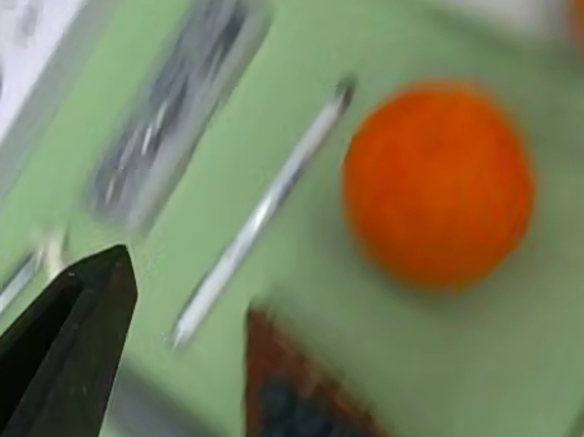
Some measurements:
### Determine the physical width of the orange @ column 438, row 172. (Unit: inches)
2.9 inches

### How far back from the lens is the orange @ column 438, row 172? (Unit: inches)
11.6 inches

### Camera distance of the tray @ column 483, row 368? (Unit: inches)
13.8 inches

